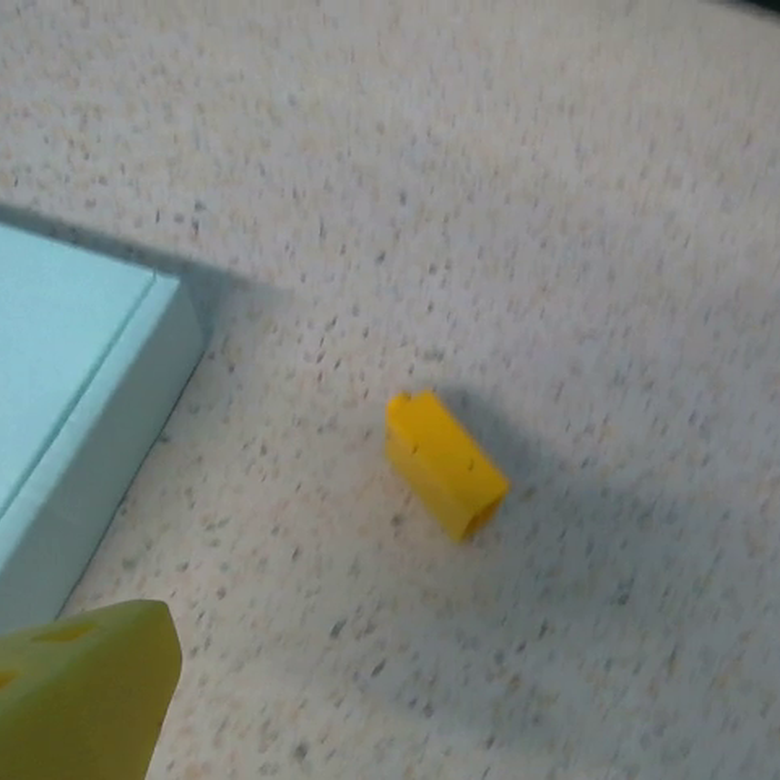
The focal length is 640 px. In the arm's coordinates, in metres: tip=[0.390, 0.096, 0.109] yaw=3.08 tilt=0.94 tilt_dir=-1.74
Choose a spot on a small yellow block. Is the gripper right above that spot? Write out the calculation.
Small yellow block: at (447, 463)
Spot straight below the gripper: (437, 677)
Error right in the picture ~ 0.000 m
Error up in the picture ~ 0.053 m
Picture right, in the arm's axes = (cos(yaw), sin(yaw)) = (cos(3.08), sin(3.08)) = (-0.998, 0.062)
Picture up, in the arm's axes = (-sin(yaw), cos(yaw)) = (-0.062, -0.998)
Move = error right * picture right + error up * picture up = 0.000 * (-0.998, 0.062) + 0.053 * (-0.062, -0.998) = (-0.003, -0.053) m
Target = tip + move = (0.390, 0.096) + (-0.003, -0.053) = (0.387, 0.043) m
Length of the move = sqrt((-0.003)**2 + (-0.053)**2) = 0.053 m
Lined up (within 0.02 m)? 0.053 >= 0.02, so no
